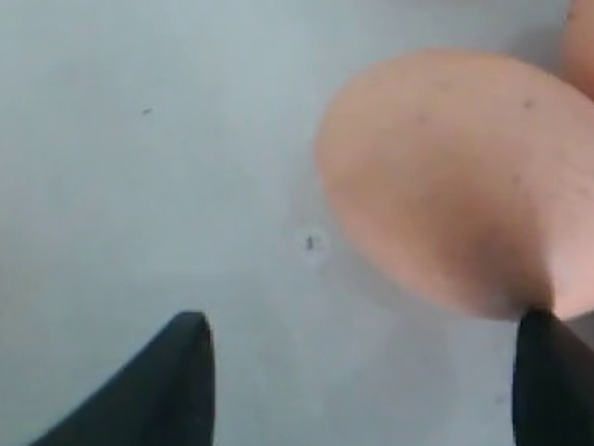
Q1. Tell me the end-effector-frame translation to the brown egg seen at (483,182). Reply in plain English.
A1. You'd move 1.6 cm to the right, 2.8 cm up and 0.6 cm forward.

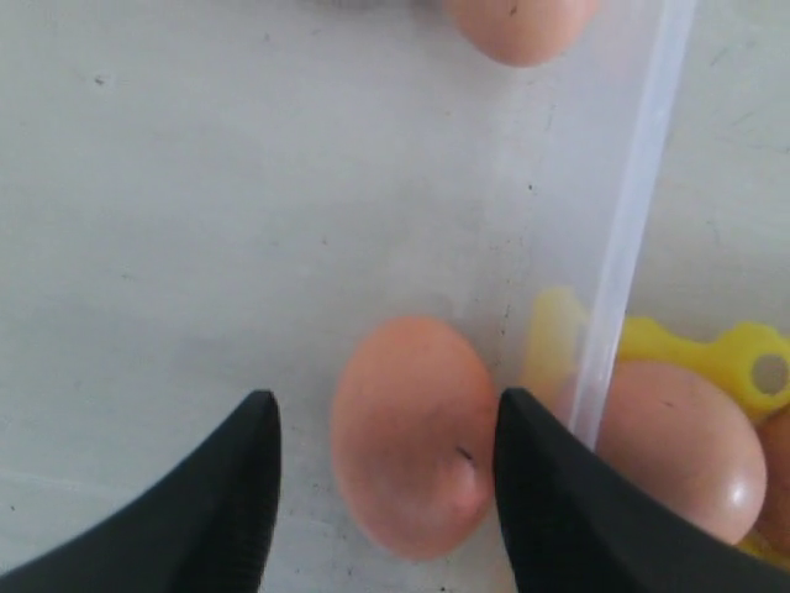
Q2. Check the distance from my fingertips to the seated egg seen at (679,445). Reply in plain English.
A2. Around 5.6 cm to the seated egg seen at (679,445).

